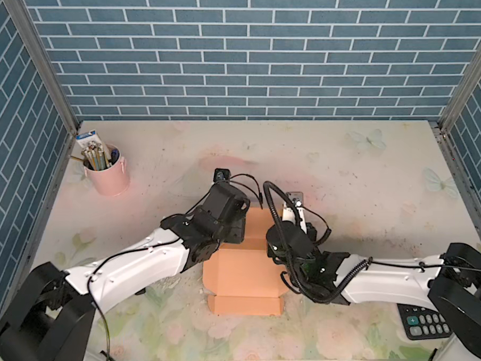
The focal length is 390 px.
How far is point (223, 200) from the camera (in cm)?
66.0
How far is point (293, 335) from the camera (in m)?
0.839
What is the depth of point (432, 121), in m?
1.266
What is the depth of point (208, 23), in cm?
100.5
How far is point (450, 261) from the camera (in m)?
0.517
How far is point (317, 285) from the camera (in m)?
0.664
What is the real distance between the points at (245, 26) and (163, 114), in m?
0.404
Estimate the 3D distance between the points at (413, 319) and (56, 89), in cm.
110.0
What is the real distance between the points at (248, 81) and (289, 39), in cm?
17.7
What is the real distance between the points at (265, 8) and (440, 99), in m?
0.634
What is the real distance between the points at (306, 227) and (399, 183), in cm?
43.7
